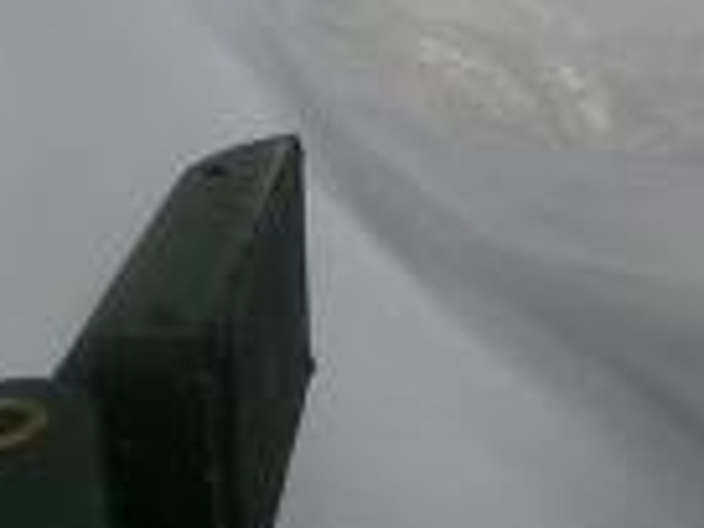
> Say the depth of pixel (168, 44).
Pixel (168, 44) sits about 188 mm away.
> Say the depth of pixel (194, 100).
Pixel (194, 100) sits about 181 mm away.
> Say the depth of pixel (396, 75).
Pixel (396, 75) sits about 167 mm away.
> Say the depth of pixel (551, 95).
Pixel (551, 95) sits about 157 mm away.
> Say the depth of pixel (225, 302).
Pixel (225, 302) sits about 78 mm away.
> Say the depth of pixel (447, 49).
Pixel (447, 49) sits about 165 mm away.
